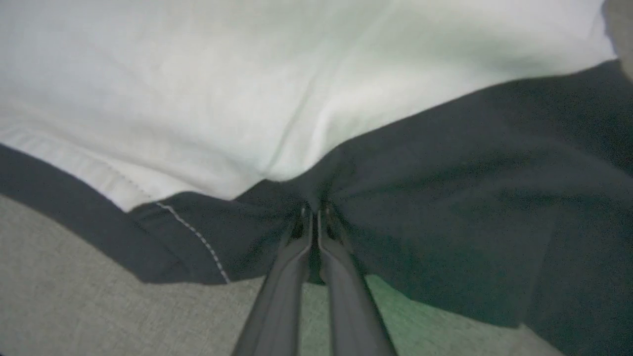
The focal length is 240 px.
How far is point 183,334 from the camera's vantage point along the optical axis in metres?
0.091

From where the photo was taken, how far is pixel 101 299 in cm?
9.1

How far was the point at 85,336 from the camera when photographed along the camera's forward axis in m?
0.091

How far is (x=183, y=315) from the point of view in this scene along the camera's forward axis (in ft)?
0.300

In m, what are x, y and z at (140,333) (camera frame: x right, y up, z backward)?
(-0.067, -0.061, -0.091)

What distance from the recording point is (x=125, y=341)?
0.091 meters

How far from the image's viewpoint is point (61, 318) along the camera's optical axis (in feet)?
0.297

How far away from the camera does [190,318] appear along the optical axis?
0.300 ft

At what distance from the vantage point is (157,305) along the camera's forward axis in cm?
9.1

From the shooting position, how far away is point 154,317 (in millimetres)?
91
